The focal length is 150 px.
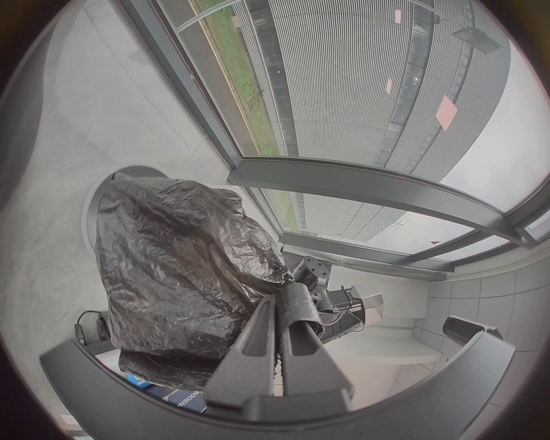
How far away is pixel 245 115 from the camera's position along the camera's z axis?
1.828ft

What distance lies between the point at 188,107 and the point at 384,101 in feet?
2.386

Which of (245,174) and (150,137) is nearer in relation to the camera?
(150,137)

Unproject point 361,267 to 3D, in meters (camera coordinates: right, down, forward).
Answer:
(1.357, 0.738, 2.061)

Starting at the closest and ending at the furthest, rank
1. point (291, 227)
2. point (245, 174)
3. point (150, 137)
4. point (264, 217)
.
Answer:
1. point (150, 137)
2. point (245, 174)
3. point (264, 217)
4. point (291, 227)

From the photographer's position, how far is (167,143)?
0.432 m

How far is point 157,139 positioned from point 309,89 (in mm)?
554

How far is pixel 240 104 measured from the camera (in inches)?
20.13

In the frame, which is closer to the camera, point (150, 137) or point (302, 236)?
point (150, 137)

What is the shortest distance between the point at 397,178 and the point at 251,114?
751 millimetres

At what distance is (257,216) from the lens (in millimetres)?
1346

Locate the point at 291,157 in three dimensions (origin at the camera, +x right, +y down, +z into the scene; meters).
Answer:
(0.090, -0.334, 0.745)

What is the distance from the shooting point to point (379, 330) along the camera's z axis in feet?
5.995

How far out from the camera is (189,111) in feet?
1.548

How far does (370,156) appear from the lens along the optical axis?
58.8cm

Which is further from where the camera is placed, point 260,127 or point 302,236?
point 302,236

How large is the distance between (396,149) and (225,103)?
0.758 meters

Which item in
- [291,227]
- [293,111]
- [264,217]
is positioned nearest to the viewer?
[293,111]

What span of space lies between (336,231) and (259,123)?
138.7 centimetres

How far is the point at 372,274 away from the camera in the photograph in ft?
6.717

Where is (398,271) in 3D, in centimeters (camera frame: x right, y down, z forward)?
(193.6, 79.2, 184.6)

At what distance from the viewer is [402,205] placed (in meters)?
0.566

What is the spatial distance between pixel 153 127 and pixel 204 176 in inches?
12.65
